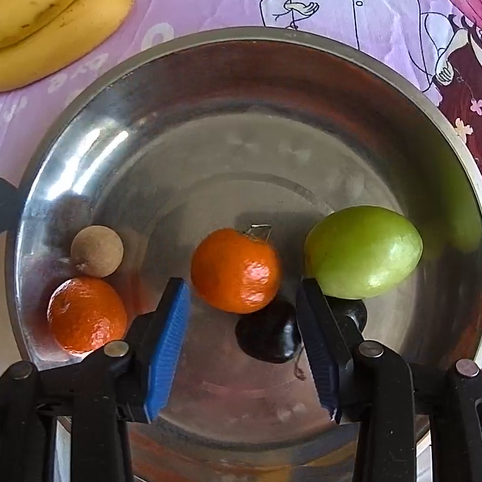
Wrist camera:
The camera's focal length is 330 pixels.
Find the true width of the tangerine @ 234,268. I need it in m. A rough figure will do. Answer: It's about 0.04 m across.
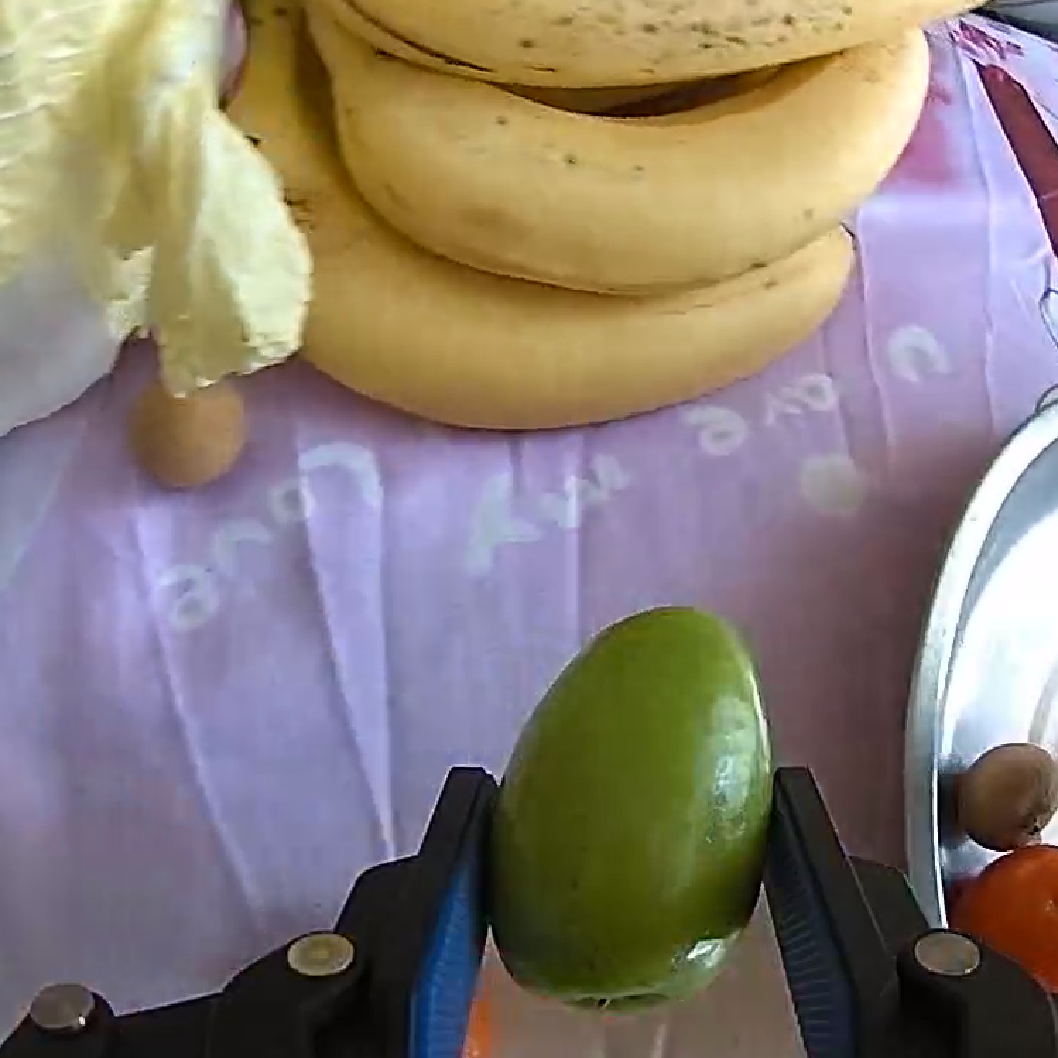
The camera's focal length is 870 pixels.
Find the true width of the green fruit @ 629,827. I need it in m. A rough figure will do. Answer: It's about 0.04 m across.
